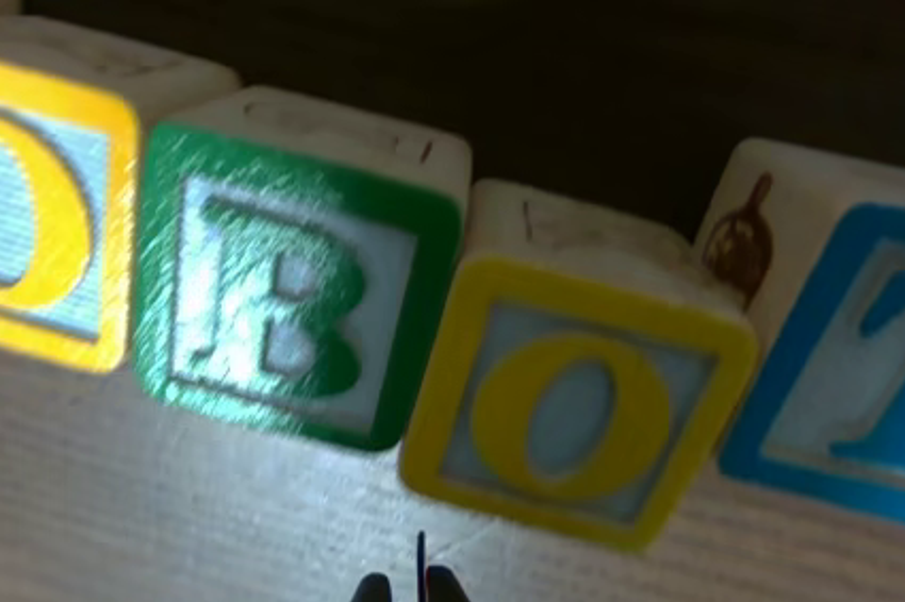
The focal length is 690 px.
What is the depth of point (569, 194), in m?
0.089
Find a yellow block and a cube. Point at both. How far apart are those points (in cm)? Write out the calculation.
Yellow block: at (620, 326), depth ≈ 6.3 cm
Cube: at (903, 273), depth ≈ 5.9 cm
Difference across the image ≈ 2.4 cm
Depth difference = 6.3 - 5.9 = 0.4 cm
Distance = √(difference across the image² + depth difference²) = √(2.4² + 0.4²) = 2.4 cm
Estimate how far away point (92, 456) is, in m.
0.120
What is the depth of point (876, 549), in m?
0.107
